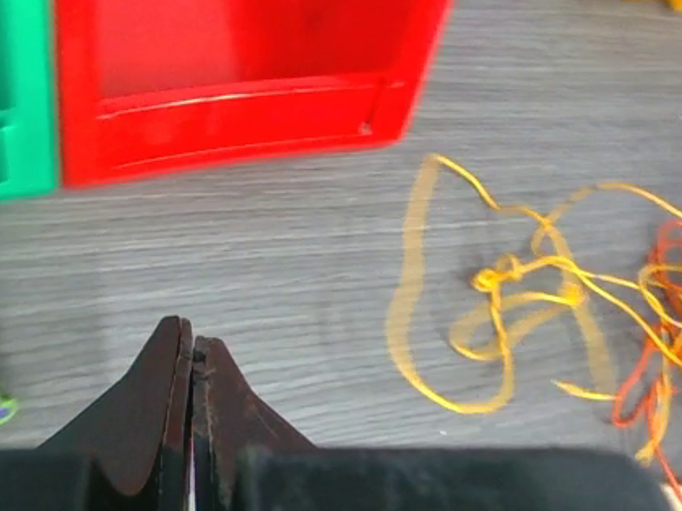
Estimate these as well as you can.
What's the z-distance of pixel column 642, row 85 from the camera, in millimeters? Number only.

359

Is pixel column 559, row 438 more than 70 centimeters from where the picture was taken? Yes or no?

No.

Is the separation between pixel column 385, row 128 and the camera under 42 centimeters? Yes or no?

Yes.

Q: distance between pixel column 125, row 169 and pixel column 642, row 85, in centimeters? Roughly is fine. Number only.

26

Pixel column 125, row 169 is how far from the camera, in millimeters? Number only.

203

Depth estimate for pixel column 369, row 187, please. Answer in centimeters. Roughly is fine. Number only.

28

